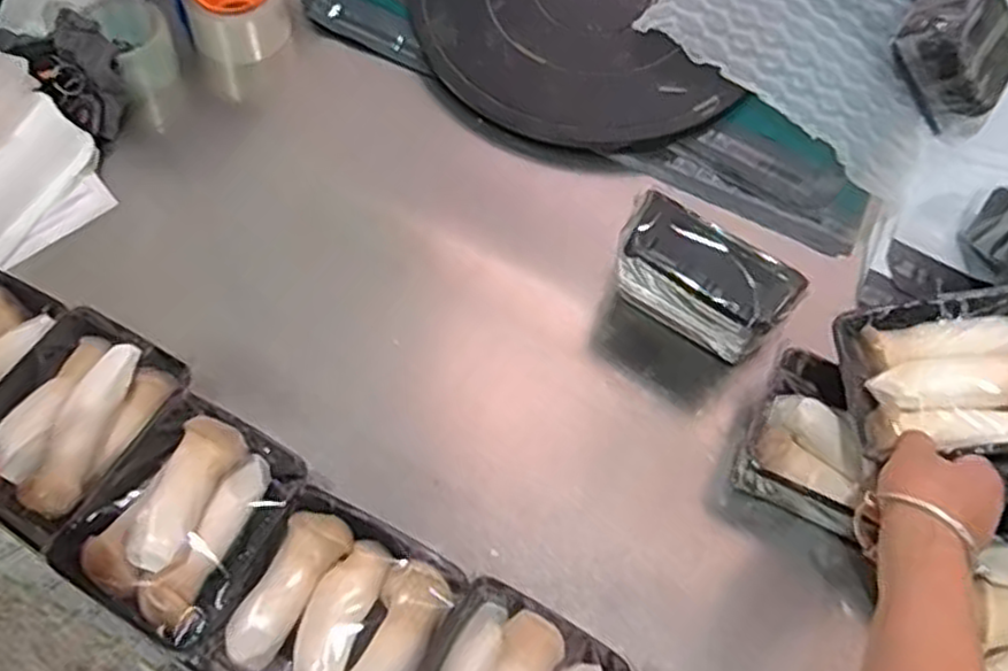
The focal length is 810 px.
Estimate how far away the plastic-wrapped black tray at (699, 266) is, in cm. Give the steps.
Edges: (623, 229), (784, 321)
Real span ≈ 15.2 cm
Span in the image = sqrt((784 - 623)^2 + (321 - 229)^2) = 185 px
Depth = focal length * real span / span in the image = 810 * 15.2 / 185 = 66.6 cm
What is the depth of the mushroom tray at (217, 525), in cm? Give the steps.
Edges: (246, 423), (111, 613)
Real span ≈ 15.9 cm
Span in the image = sqrt((246 - 111)^2 + (613 - 423)^2) = 233 px
Depth = focal length * real span / span in the image = 810 * 15.9 / 233 = 55.3 cm
